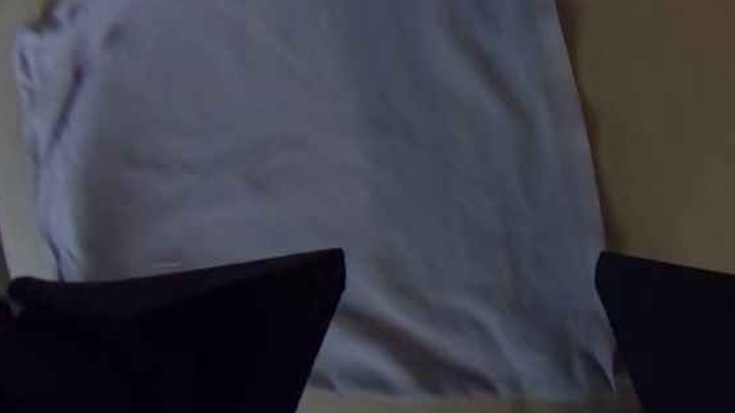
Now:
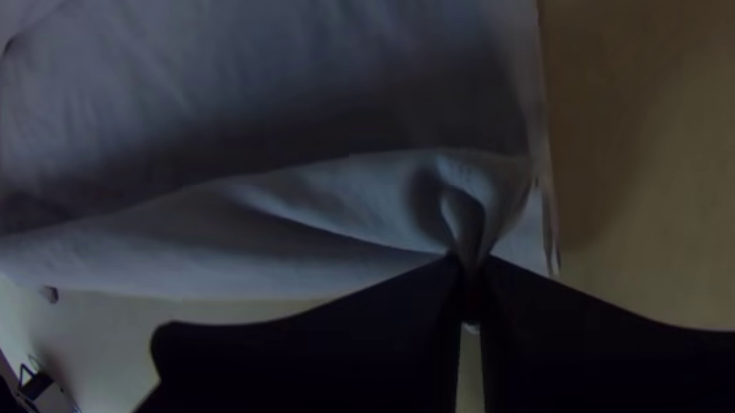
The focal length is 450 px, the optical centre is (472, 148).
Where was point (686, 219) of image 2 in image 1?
[681, 89]
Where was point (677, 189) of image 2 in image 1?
[667, 64]
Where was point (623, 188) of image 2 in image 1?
[623, 65]
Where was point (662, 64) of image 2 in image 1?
out of view
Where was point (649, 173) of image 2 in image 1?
[641, 52]
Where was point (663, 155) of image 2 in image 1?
[649, 37]
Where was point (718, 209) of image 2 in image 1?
[706, 79]
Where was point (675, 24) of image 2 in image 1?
out of view
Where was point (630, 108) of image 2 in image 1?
[616, 5]
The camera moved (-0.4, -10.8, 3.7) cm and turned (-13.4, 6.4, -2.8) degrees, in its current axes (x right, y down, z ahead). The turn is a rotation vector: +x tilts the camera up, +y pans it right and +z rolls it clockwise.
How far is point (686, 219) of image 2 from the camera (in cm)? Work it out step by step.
Same point in image 1: (681, 89)
Lens distortion: too large to triangulate
Depth ~ 17.7 cm
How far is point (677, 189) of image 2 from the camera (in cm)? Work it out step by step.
Same point in image 1: (667, 64)
Lens distortion: too large to triangulate
Depth ~ 17.4 cm
